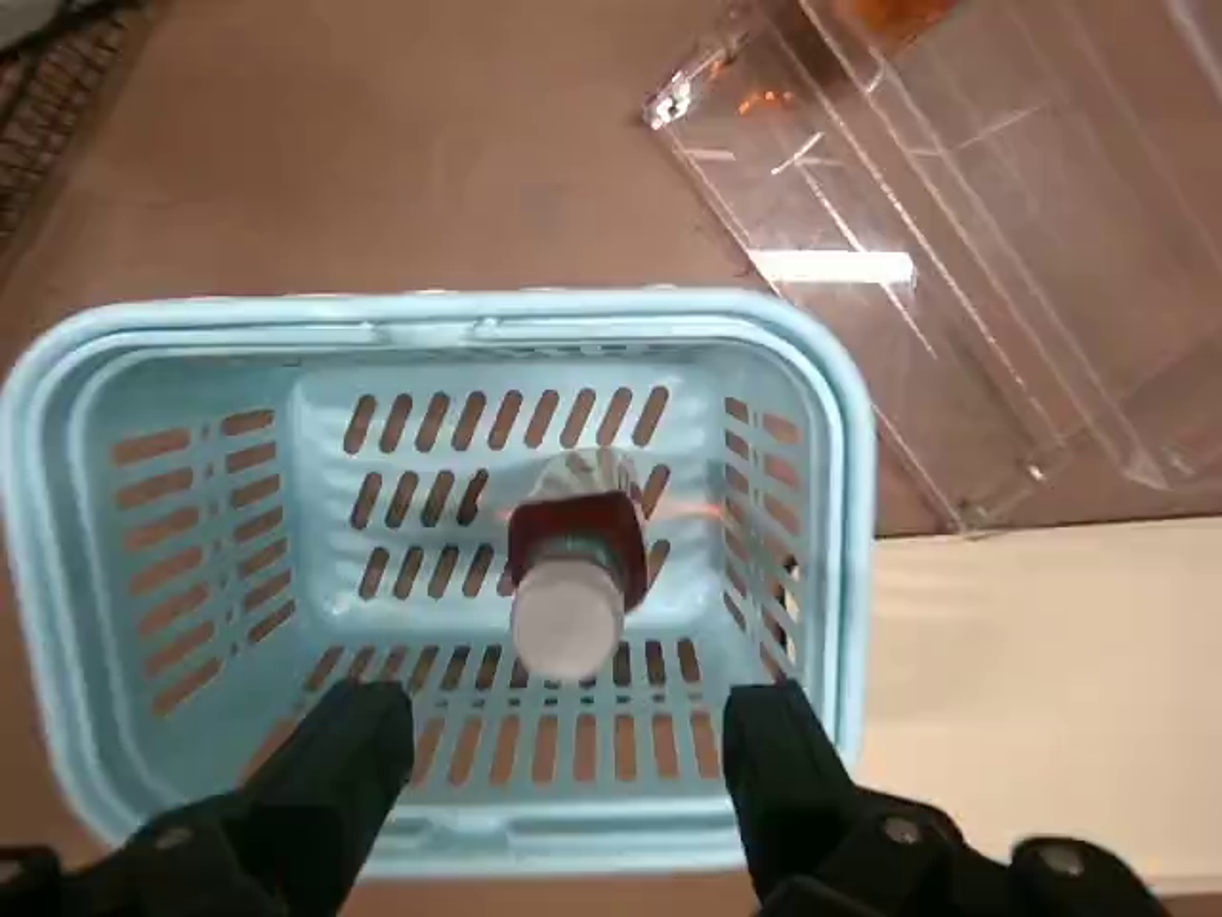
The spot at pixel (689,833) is 17cm above the table.
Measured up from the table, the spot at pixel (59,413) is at 17cm.
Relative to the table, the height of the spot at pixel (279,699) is 9cm.
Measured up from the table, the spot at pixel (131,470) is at 14cm.
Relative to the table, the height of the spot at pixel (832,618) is 17cm.
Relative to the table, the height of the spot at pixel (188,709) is 13cm.
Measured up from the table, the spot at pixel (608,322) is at 18cm.
